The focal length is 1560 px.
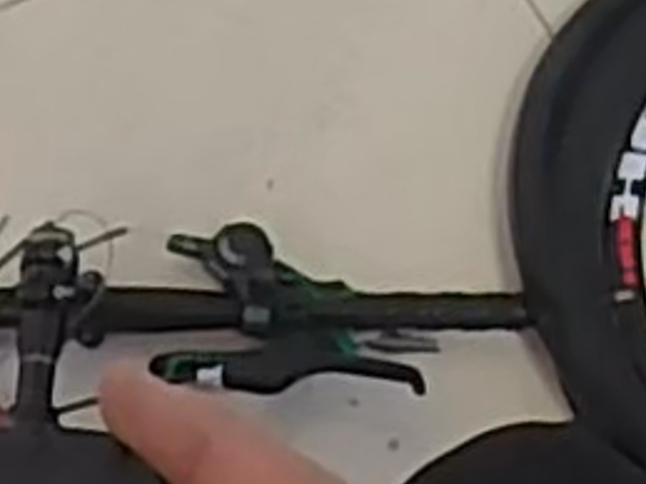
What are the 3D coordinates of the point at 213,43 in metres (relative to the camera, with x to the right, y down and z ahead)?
(-0.079, -0.144, 1.130)

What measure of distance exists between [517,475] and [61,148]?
65.0 cm

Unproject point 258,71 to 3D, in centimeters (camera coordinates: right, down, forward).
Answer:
(-4.6, -12.3, 111.9)

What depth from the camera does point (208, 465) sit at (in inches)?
11.59

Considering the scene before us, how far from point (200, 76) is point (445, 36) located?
0.18 m

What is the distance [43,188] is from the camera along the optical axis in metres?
1.09

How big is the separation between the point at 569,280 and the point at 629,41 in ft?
0.68

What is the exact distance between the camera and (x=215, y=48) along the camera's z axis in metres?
1.13

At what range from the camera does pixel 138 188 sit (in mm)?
1093

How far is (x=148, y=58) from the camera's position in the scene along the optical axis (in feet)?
3.69

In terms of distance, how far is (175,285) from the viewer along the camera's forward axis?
1045 mm

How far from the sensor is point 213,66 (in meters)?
1.12

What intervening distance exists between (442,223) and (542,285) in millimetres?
96

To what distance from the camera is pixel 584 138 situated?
1059mm

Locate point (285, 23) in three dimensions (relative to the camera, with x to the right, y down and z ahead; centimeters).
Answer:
(-2.7, -15.9, 113.3)

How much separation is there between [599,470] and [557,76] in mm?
607

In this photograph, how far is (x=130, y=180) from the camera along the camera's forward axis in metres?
1.09
